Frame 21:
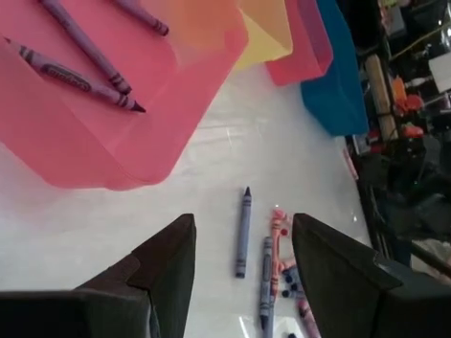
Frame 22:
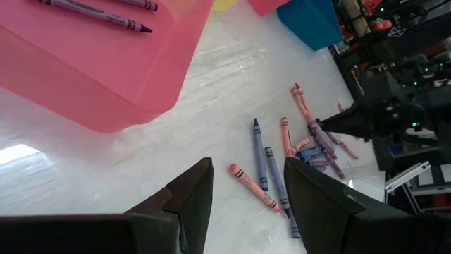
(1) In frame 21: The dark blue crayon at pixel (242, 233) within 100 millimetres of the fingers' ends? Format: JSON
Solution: {"result": false}
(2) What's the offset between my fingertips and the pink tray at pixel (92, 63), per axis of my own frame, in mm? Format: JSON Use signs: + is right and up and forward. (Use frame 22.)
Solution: {"right_mm": -115, "up_mm": 43, "forward_mm": 85}
